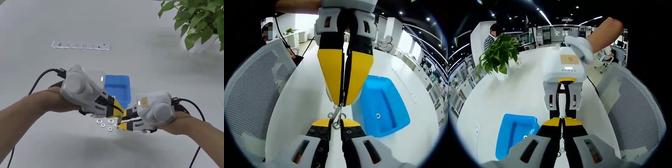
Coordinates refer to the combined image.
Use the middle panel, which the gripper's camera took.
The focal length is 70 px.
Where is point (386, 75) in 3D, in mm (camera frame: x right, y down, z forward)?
(263, -50, 320)

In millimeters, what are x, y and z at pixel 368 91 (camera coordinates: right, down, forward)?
(106, 20, 224)

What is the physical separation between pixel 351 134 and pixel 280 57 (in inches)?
12.93

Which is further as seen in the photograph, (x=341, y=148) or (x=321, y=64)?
(x=341, y=148)

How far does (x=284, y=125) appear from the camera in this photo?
122 mm

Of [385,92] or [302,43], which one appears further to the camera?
[302,43]

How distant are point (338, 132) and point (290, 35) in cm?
349.6

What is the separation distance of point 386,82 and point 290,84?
32.7 centimetres

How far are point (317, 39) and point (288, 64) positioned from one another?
26.9 cm

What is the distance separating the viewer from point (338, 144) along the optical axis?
0.11m

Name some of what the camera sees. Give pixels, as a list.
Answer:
- slim metal tweezers [337,113]

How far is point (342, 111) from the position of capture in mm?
172

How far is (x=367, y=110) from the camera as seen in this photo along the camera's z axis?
14.6cm

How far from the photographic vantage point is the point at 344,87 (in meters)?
0.07

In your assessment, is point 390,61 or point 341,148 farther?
point 390,61

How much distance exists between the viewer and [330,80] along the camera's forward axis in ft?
0.19

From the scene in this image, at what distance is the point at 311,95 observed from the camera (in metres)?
0.20

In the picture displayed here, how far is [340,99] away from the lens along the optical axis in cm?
6.1
